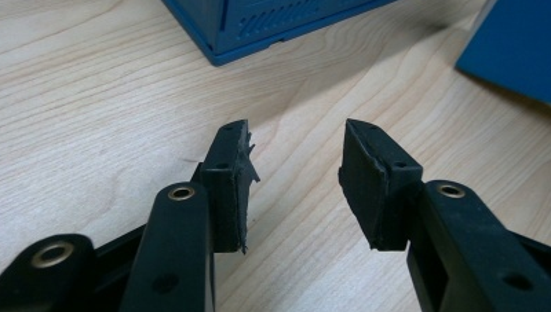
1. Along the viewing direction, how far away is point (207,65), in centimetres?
16 cm.
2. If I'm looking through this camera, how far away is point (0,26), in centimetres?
14 cm.
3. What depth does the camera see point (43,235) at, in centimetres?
11 cm.
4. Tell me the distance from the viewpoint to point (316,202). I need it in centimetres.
14 cm.
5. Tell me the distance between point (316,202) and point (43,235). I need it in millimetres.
110 mm.
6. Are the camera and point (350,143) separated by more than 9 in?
No.
